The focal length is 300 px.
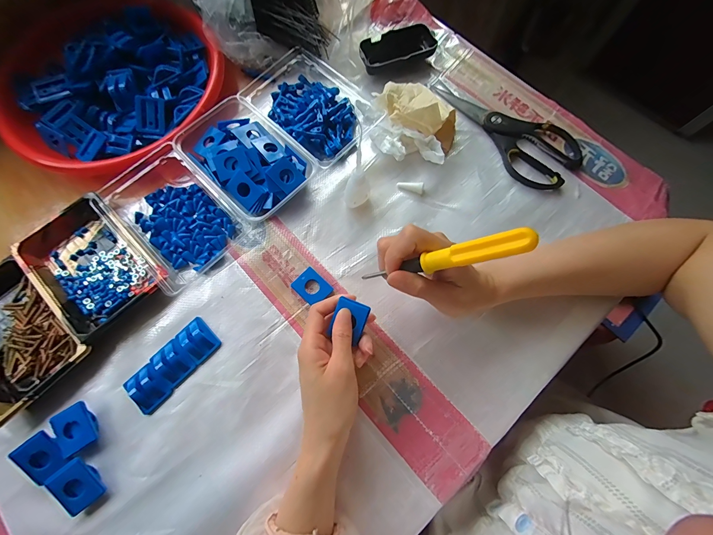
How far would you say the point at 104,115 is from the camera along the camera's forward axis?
16.61 inches

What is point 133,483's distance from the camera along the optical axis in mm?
308

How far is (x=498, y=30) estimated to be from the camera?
51.67 inches

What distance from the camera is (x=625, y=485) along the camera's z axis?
235mm

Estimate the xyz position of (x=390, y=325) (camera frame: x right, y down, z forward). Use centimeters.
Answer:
(3.9, 6.6, 34.8)

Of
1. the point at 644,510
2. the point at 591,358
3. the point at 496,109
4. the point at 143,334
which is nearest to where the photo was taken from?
the point at 644,510

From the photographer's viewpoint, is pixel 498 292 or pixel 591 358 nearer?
pixel 498 292

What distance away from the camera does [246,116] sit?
0.40 meters

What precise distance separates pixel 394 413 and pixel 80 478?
31.1 cm

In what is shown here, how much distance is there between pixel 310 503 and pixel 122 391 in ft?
0.78

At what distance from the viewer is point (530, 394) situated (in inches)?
13.24

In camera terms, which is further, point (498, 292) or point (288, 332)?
point (288, 332)

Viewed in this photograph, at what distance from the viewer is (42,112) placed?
423 millimetres

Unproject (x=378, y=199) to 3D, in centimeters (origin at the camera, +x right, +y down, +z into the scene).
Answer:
(2.9, -8.8, 39.7)

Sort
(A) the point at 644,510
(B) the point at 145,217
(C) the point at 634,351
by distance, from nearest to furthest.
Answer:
1. (A) the point at 644,510
2. (B) the point at 145,217
3. (C) the point at 634,351

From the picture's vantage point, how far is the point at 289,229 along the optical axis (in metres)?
0.39

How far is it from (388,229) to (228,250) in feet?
0.66

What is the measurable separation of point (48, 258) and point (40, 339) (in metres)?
0.10

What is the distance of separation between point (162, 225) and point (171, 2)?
0.34 m

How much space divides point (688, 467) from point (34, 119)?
78.1 cm

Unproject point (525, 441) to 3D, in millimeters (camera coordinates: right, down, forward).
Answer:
(193, 199, 348)

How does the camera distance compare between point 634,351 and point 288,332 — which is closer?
point 288,332

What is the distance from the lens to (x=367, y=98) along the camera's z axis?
0.41 meters
